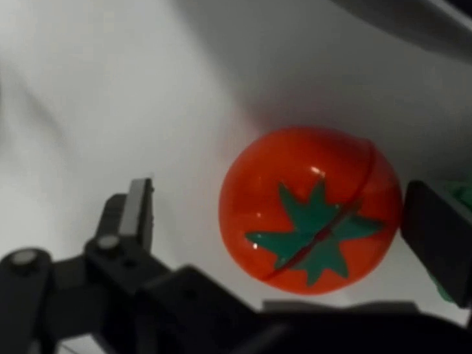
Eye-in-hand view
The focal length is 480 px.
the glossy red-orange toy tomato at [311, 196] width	0.06 m
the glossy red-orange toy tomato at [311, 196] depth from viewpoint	0.14 m
